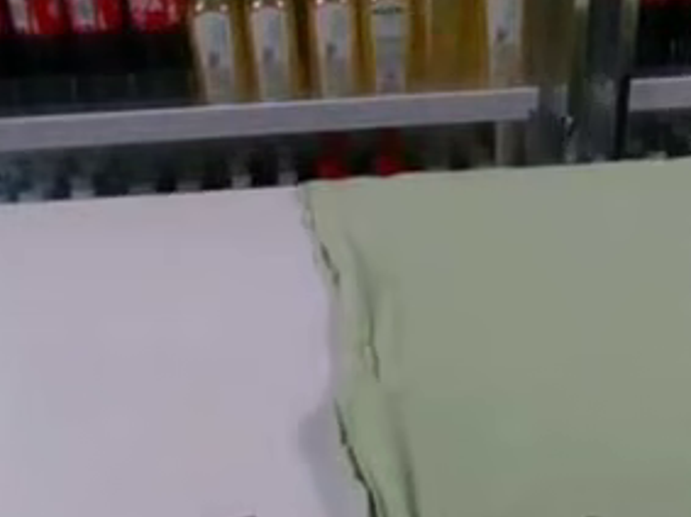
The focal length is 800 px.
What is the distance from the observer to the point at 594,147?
3.215 feet

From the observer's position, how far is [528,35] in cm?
104.1

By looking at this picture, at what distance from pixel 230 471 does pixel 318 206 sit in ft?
0.808

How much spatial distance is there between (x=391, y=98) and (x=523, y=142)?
0.235m

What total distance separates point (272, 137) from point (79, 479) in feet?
3.408

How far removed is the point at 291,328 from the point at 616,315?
0.505 feet

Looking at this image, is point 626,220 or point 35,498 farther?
point 626,220

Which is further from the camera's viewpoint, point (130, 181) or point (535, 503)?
point (130, 181)

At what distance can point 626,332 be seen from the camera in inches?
14.19

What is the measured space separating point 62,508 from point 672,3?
3.332ft

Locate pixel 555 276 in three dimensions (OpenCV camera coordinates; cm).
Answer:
(10.9, 1.0, 41.2)

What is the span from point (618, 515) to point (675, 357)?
10.6 cm

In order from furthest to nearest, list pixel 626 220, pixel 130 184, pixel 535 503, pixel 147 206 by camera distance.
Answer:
pixel 130 184
pixel 147 206
pixel 626 220
pixel 535 503

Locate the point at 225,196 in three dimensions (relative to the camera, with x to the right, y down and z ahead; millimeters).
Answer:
(-78, -40, 536)

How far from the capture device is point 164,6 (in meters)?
1.011

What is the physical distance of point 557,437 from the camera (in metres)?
0.298

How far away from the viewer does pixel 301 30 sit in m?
1.049

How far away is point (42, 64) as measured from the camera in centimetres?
103.5

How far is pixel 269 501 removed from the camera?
0.272 metres

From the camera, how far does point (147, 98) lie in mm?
1060

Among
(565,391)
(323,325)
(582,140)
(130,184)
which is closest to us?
(565,391)

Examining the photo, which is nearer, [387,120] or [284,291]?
[284,291]

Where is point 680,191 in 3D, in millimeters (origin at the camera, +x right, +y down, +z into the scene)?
(212, -42, 504)
